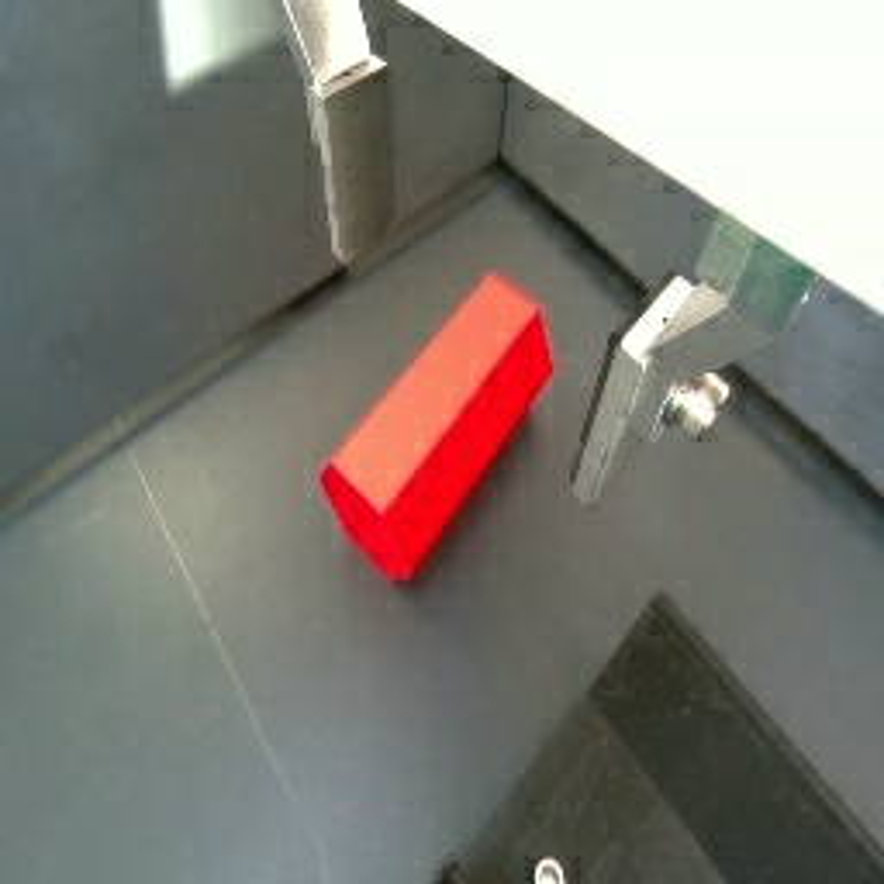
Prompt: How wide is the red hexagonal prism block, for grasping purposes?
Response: around 4.8 centimeters

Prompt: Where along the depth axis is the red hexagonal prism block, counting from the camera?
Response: around 20.1 centimeters

